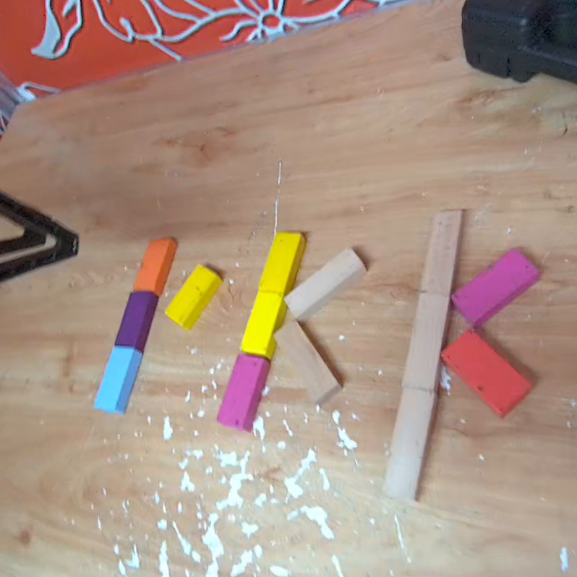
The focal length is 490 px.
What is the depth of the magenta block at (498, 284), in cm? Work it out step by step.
Physical span ≈ 6.3 cm
Opposite edges: (461, 314), (529, 261)
Span in the image = √((529 - 461)² + (314 - 261)²) = 86 px
Distance from the camera = focal length × physical span / span in the image = 490 × 6.3 / 86 = 35.9 cm
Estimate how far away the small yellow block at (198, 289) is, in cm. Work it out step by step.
Physical span ≈ 6.1 cm
Opposite edges: (176, 323), (211, 271)
Span in the image = √((211 - 176)² + (323 - 271)²) = 63 px
Distance from the camera = focal length × physical span / span in the image = 490 × 6.1 / 63 = 47.4 cm
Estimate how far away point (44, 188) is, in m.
0.691
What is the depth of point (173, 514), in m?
0.423
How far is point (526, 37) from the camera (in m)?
0.419
